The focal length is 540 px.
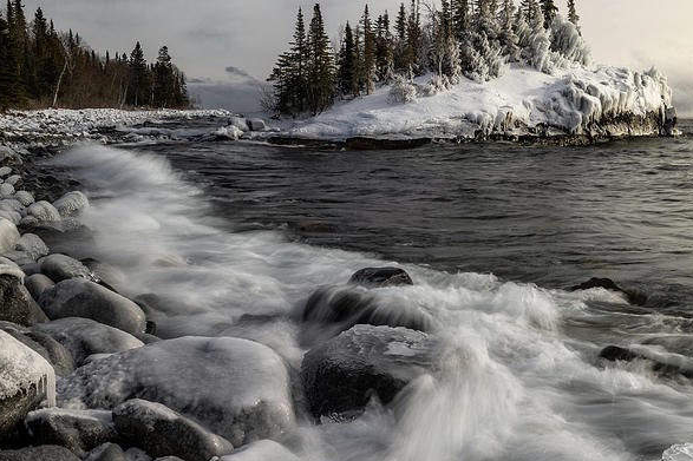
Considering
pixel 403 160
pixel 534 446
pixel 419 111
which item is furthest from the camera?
pixel 419 111

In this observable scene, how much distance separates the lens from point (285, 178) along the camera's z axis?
17.5 metres

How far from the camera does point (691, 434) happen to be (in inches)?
136

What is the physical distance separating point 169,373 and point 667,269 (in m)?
6.53

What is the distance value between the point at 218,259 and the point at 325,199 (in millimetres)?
5685

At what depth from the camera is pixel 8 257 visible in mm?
5651

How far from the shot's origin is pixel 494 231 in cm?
952

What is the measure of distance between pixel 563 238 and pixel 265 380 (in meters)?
7.03

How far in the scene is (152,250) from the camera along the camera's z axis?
307 inches

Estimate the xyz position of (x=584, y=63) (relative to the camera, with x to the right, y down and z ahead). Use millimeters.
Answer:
(24775, -17438, 55006)

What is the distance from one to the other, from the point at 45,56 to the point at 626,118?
192 feet

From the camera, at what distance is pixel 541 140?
40.5m

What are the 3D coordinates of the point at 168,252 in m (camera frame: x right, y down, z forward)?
(-2.52, 0.31, 7.80)

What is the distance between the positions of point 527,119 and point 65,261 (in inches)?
1577

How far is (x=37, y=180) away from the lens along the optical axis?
1317cm

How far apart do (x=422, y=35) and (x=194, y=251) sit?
201 feet

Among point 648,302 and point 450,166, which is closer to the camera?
point 648,302

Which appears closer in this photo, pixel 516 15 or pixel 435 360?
pixel 435 360

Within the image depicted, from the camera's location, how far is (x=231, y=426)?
304 cm

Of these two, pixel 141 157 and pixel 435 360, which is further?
pixel 141 157

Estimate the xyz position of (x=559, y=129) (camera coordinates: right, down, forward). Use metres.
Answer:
(16.36, -7.84, 41.06)

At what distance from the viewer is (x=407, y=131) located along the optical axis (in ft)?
120

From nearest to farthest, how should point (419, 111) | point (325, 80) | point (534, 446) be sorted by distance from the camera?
point (534, 446)
point (419, 111)
point (325, 80)
